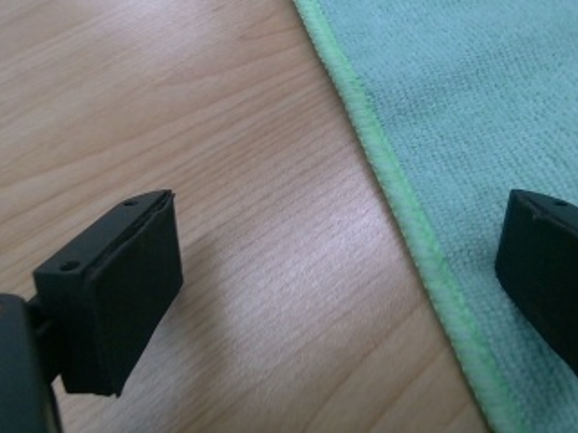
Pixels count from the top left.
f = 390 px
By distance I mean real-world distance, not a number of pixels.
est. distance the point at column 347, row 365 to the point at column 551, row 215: 5.6 cm
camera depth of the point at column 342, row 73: 12.7 cm
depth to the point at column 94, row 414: 9.6 cm
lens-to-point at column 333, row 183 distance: 11.4 cm
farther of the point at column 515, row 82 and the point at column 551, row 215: The point at column 515, row 82
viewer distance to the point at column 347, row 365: 9.4 cm
